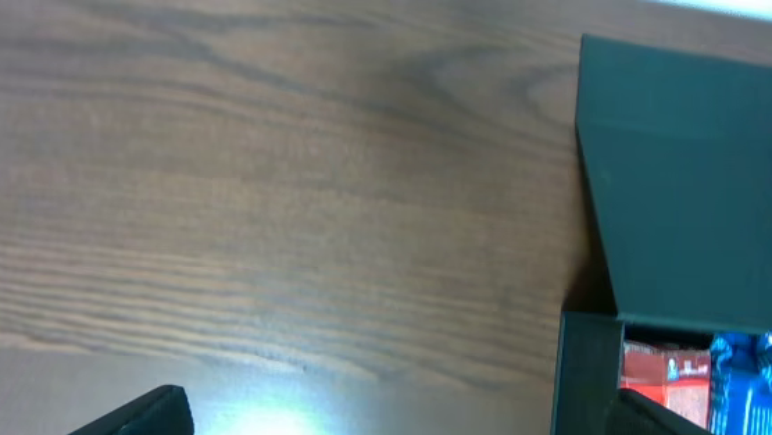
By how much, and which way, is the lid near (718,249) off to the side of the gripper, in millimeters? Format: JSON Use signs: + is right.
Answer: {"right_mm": 243}
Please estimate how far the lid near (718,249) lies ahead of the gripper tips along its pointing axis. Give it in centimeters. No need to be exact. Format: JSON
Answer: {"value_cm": 23}
